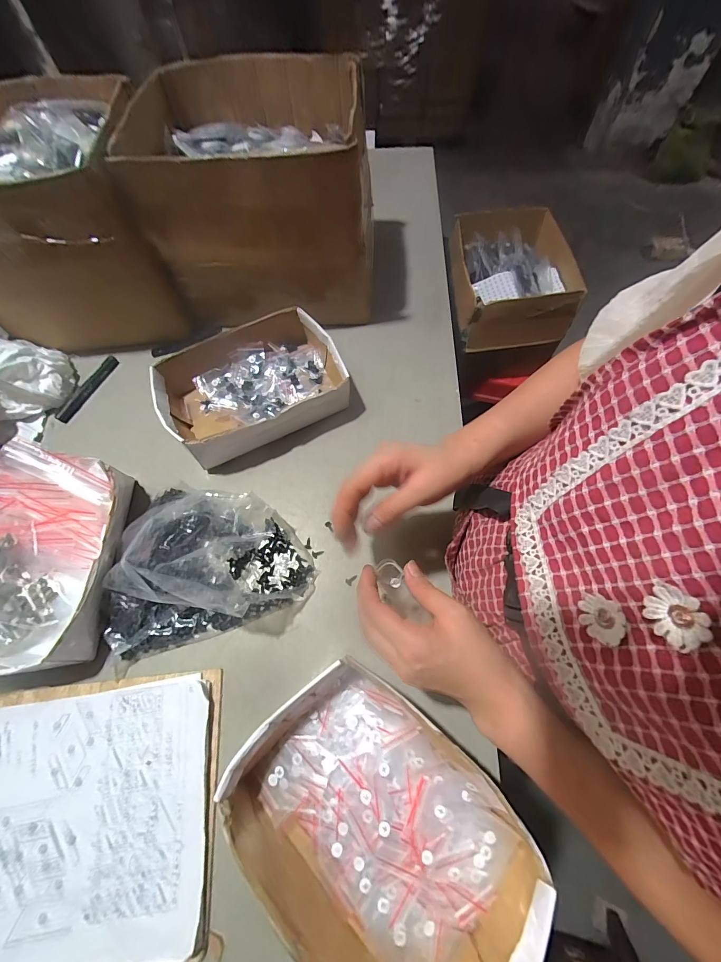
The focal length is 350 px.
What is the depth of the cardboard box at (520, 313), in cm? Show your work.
Endpoints: (517, 208), (517, 348)
True size ≈ 35.7 cm
Size in the image = 348 - 208 = 140 px
Depth = focal length × true size / size in the image = 350 × 35.7 / 140 = 89.3 cm
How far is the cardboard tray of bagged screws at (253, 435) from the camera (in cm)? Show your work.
Endpoints: (161, 424), (335, 345)
True size ≈ 28.8 cm
Size in the image = √((335 - 161)² + (424 - 345)²) = 191 px
Depth = focal length × true size / size in the image = 350 × 28.8 / 191 = 52.8 cm
